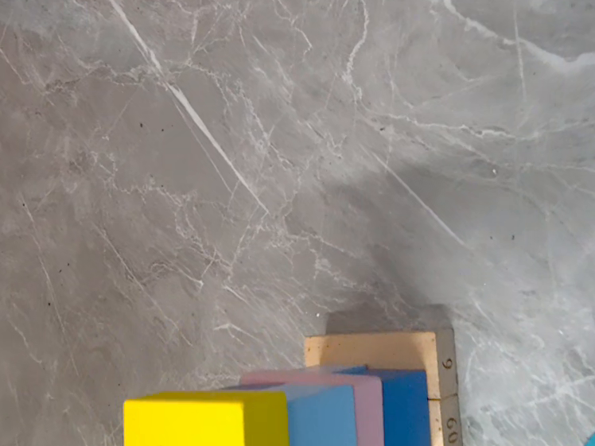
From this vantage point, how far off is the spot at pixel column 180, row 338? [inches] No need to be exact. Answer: Roughly 14 inches from the viewpoint.
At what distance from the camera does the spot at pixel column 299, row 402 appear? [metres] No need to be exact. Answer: About 0.16 metres.
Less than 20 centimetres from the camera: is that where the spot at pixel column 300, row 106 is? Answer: No
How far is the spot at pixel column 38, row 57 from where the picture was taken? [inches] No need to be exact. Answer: It's roughly 22 inches from the lens.
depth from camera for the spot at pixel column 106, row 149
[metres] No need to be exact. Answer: Somewhere near 0.45 metres.
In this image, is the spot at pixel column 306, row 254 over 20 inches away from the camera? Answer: No
